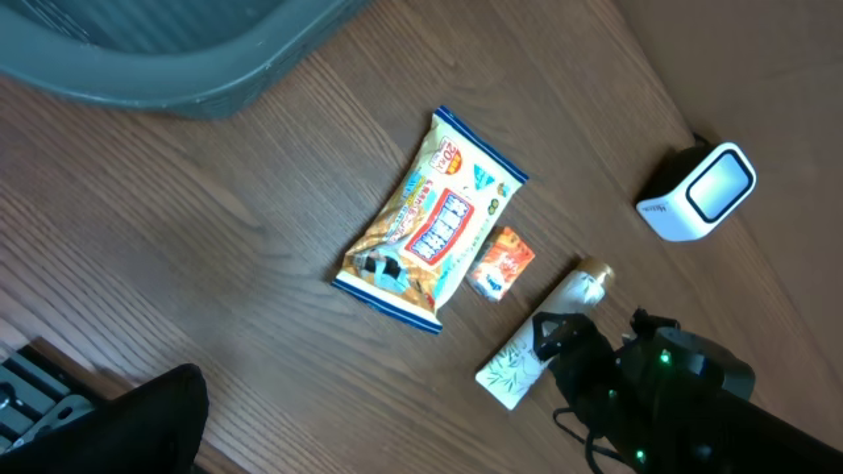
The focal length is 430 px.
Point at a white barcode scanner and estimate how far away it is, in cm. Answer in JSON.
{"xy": [701, 183], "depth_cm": 54.9}
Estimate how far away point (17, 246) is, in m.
0.353
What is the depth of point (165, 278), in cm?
39.3
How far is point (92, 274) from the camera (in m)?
0.373
